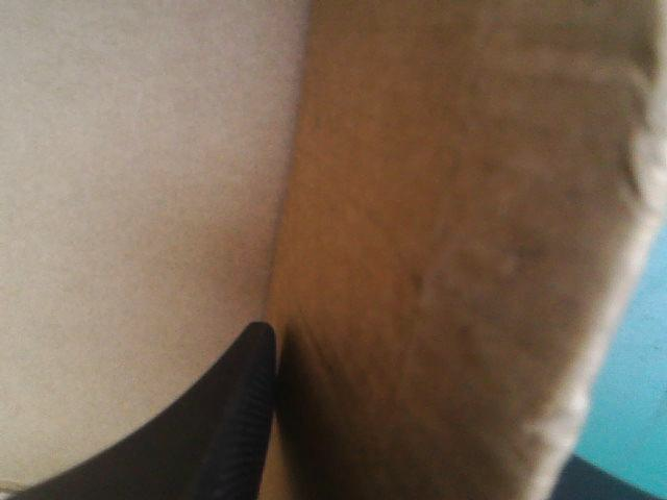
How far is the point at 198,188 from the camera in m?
0.140

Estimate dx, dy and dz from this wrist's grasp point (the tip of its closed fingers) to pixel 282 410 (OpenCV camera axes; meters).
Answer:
(-0.013, 0.012, 0.002)

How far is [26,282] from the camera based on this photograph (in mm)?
147

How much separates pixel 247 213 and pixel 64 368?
0.074m

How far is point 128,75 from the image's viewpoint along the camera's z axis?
0.132 metres

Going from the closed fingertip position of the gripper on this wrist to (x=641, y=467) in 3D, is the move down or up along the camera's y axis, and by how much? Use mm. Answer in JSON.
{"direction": "down", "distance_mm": 45}

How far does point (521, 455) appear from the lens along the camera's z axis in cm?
7.0

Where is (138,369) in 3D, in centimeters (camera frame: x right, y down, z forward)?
(-5.8, 4.3, 15.4)

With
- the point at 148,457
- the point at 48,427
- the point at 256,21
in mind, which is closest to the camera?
the point at 148,457

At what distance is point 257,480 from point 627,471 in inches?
5.12

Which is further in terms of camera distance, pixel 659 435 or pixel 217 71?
pixel 659 435

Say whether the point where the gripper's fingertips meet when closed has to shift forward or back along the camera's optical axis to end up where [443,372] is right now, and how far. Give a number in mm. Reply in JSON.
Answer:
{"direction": "back", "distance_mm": 37}

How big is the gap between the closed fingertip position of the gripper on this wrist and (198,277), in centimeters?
4.9

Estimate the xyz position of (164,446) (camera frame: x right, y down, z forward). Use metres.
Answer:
(-0.023, 0.030, 0.070)

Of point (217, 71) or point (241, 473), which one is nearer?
point (241, 473)

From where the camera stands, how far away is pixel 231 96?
0.134 m

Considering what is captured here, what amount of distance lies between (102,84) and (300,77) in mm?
51

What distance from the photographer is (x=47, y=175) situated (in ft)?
0.457

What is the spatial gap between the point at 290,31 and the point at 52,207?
80mm

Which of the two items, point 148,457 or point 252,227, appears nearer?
point 148,457

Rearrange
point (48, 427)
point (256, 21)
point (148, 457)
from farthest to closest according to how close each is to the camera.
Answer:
1. point (48, 427)
2. point (256, 21)
3. point (148, 457)

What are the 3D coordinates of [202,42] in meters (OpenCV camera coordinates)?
(-0.033, -0.046, 0.130)

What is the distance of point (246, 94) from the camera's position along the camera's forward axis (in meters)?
0.133

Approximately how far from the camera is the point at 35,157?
0.138 meters

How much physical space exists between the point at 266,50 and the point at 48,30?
54 millimetres

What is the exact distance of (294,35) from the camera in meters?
0.129

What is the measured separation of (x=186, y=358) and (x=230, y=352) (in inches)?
2.34
